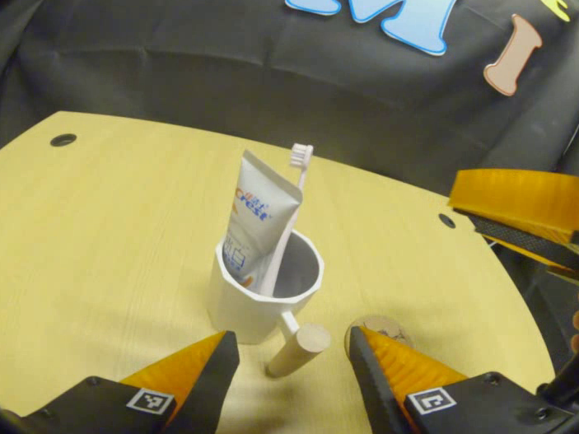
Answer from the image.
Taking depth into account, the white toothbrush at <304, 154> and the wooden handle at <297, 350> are 6.7 inches apart.
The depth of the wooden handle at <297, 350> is 6.0 inches.
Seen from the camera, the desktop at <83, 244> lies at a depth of 9.5 inches.
